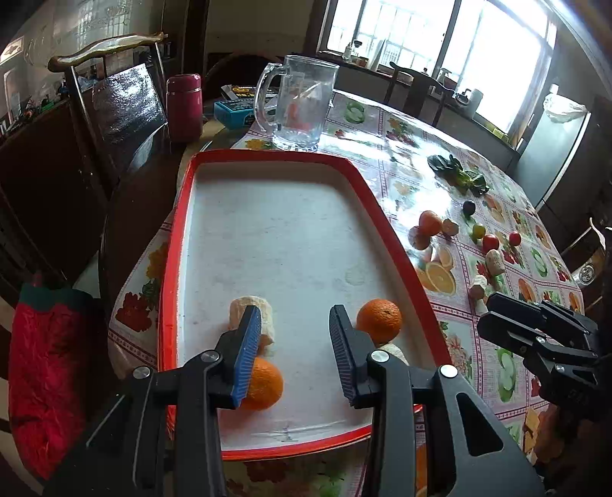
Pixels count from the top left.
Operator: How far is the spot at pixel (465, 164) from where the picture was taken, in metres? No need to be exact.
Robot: 0.46
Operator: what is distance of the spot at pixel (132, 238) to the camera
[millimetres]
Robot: 232
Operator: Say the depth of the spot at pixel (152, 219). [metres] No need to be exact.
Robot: 0.25
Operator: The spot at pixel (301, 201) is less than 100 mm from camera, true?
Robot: No.
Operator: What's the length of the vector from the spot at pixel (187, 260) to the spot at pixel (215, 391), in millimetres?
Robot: 152
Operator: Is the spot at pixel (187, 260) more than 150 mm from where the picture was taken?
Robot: Yes.
